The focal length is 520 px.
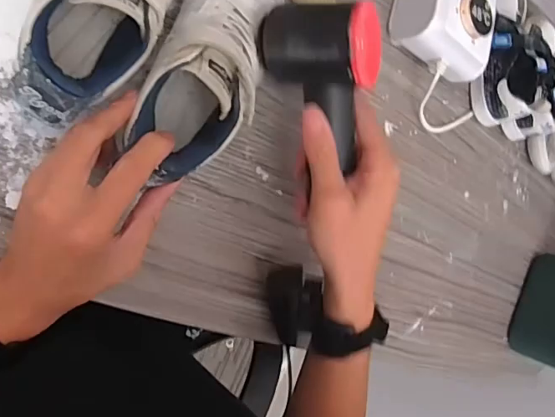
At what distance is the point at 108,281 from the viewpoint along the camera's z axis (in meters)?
0.303

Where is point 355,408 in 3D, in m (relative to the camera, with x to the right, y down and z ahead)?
(0.073, 0.170, 0.414)

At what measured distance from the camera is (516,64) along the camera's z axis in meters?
0.507

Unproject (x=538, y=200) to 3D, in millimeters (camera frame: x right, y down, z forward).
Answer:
(392, -2, 695)

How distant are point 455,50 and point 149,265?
333 mm

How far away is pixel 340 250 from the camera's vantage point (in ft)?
1.138

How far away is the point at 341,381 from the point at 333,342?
3.6 centimetres

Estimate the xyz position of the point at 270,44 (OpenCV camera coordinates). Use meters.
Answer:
(-0.002, -0.107, 0.327)

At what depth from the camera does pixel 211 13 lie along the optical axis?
12.34 inches

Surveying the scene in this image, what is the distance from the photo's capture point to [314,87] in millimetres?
345

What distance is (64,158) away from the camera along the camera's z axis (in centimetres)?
27.0

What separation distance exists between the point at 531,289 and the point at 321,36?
1.828 feet

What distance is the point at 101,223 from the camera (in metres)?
0.261

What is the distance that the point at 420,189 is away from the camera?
531 millimetres

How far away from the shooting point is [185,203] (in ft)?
1.260
